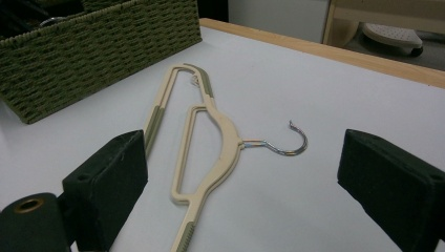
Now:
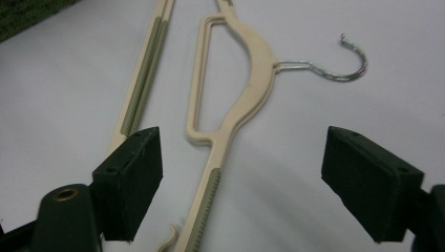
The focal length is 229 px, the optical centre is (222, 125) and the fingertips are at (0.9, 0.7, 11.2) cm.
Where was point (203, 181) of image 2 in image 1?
[180, 232]
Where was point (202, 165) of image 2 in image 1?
[180, 220]
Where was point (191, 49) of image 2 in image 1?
[180, 130]
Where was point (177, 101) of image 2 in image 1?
[166, 170]
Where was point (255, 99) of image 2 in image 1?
[224, 168]
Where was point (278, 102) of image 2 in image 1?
[241, 171]
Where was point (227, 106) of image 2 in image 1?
[203, 174]
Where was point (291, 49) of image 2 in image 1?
[253, 131]
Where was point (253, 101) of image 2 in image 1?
[222, 169]
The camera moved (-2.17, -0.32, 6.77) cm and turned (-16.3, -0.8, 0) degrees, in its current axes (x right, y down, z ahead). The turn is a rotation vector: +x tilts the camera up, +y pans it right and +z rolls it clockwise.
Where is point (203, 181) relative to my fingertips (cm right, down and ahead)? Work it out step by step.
Same point in image 1: (180, 232)
Lens distortion: small
With the camera's turn undone = (180, 232) rotated by (16.3, 0.8, 0) degrees = (187, 160)
Parallax in y = 160 - 181 = -21 px
Pixels from centre = 160 - 125 = 35 px
Depth = (focal length × move down - pixels from centre × move ahead) / parallax = (229 × (-0.32) - 35 × 6.77) / (-21) = (-73.28 - 236.95) / (-21) = -310.23 / (-21) = 14.8 cm
Right of the camera = (x - centre x) × depth / focal length = (203 - 222) × 14.8 / 229 = -1.2 cm
Down from the camera = (y - centre y) × depth / focal length = (181 - 125) × 14.8 / 229 = 3.6 cm
Offset = (right, down, depth) - fingertips = (-1.2, 3.6, 14.8) - (0.9, 0.7, 11.2) = (-2.1, 2.9, 3.6) cm
Between the fingers? no
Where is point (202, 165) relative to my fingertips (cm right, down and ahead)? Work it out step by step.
Same point in image 1: (180, 220)
Lens distortion: small
With the camera's turn undone = (180, 220) rotated by (16.3, 0.8, 0) degrees = (186, 150)
Parallax in x = 186 - 202 = -16 px
Pixels from centre = 186 - 222 = -36 px
Depth = (focal length × move right - pixels from centre × move ahead) / parallax = (229 × (-2.17) - (-36) × 6.77) / (-16) = (-496.93 - (-243.72)) / (-16) = -253.21 / (-16) = 15.8 cm
Right of the camera = (x - centre x) × depth / focal length = (202 - 222) × 15.8 / 229 = -1.4 cm
Down from the camera = (y - centre y) × depth / focal length = (165 - 125) × 15.8 / 229 = 2.8 cm
Offset = (right, down, depth) - fingertips = (-1.4, 2.8, 15.8) - (0.9, 0.7, 11.2) = (-2.3, 2.1, 4.6) cm
Between the fingers? no
